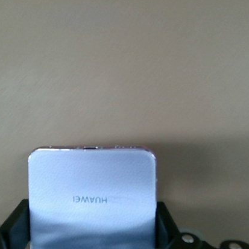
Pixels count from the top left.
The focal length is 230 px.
Of the two, pixel 29,9 and the phone at 92,187, the farther is pixel 29,9.
Judging by eye, pixel 237,220 is 16.7 cm from the camera.
Pixel 23,64 sits 16.3 cm from the camera.
The distance from the phone at 92,187 to pixel 159,198 is 5.6 cm.
The depth of pixel 159,92 is 16.6 cm.
